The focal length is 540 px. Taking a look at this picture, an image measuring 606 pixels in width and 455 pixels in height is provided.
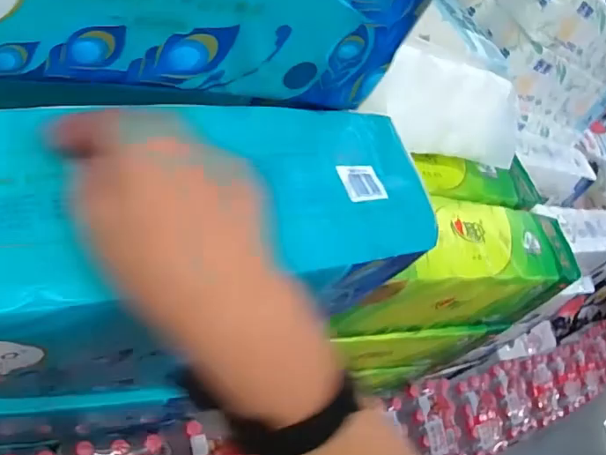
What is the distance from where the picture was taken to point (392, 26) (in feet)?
1.441

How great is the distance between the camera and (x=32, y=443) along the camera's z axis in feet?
2.444

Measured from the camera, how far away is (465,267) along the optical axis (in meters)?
0.716

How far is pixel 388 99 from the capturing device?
2.113 feet

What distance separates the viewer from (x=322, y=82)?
47.2 cm
